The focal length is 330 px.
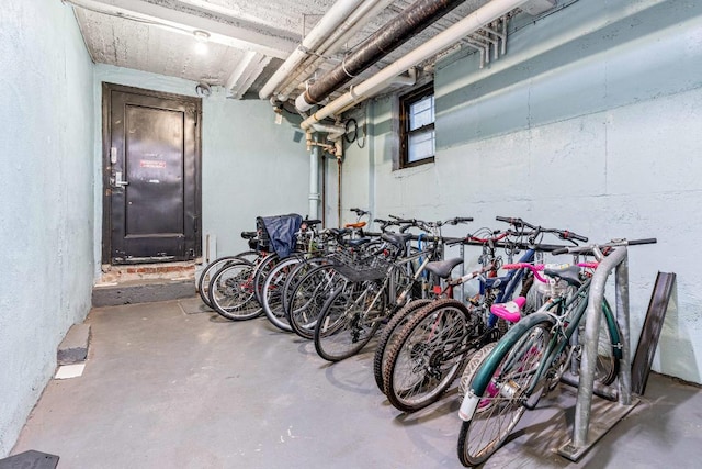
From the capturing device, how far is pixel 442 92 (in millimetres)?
3674

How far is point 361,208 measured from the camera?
4965mm

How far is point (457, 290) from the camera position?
3.36m

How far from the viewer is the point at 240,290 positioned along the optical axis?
3414mm

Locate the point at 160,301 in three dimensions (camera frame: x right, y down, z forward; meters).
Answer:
(-2.29, 0.81, 4.02)

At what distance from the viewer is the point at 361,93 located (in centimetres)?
367

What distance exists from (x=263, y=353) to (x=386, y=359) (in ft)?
4.02

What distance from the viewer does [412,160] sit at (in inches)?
171

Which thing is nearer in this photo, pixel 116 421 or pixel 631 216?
pixel 116 421

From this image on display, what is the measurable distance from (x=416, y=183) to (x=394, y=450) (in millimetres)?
3099

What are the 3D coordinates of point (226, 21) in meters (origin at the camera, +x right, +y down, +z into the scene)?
(-1.13, -1.93, 3.03)

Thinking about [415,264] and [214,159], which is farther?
[214,159]

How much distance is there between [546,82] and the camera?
2.75 metres

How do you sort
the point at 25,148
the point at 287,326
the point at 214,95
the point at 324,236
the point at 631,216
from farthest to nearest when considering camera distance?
the point at 214,95
the point at 324,236
the point at 287,326
the point at 631,216
the point at 25,148

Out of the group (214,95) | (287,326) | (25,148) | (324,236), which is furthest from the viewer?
(214,95)

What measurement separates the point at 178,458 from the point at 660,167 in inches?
124

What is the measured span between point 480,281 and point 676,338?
134cm

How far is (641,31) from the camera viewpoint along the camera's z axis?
7.29 feet

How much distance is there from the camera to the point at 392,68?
125 inches

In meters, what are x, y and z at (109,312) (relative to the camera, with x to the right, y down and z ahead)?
(-2.56, 0.83, 3.54)

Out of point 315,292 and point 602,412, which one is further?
point 315,292

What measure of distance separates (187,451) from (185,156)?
389 centimetres

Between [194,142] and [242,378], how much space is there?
3517 millimetres
